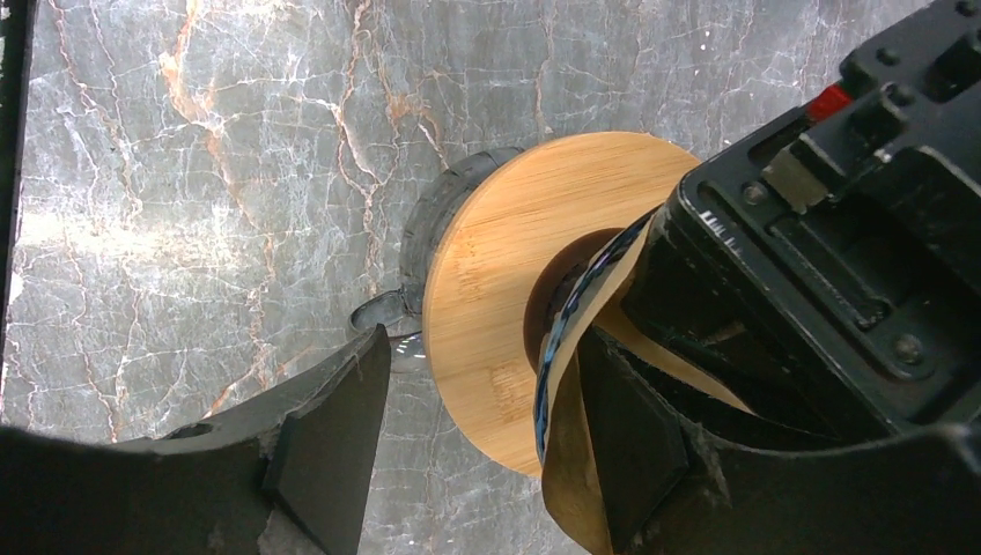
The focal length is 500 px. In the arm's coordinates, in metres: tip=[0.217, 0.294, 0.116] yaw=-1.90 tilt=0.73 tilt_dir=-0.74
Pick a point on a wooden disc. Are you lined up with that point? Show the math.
Wooden disc: pixel (583, 184)
Where the gripper would land if it went straight down: (479, 331)
Gap right in the picture: about 0.033 m
Gap up in the picture: about 0.044 m
Picture right, in the arm's axes = (cos(yaw), sin(yaw)) = (cos(-1.90), sin(-1.90)) = (-0.323, -0.946)
Picture up, in the arm's axes = (-sin(yaw), cos(yaw)) = (0.946, -0.323)
Move = gap right * picture right + gap up * picture up = 0.033 * (-0.323, -0.946) + 0.044 * (0.946, -0.323) = (0.031, -0.045) m
New position = tip + move = (0.217, 0.294) + (0.031, -0.045) = (0.248, 0.249) m
Length of the move = sqrt(0.031^2 + (-0.045)^2) = 0.055 m
Lined up (within 0.02 m)? 0.055 >= 0.02, so no
